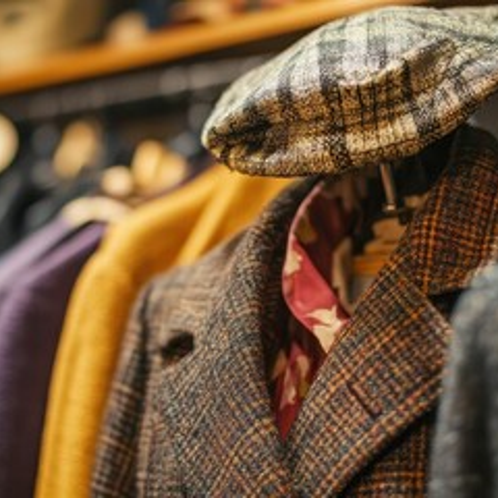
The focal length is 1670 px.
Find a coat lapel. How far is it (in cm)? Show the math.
Position in the image: (405, 320)
Endpoints: (306, 494), (496, 150)
Apparent span = sqrt((496 - 306)^2 + (494 - 150)^2) = 393 px
Physical span ≈ 34.5 cm
Distance = focal length * physical span / apparent span = 1670 * 34.5 / 393 = 146.6 cm
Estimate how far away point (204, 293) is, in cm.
163.3
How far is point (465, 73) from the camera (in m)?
1.433
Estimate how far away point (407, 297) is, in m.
1.462
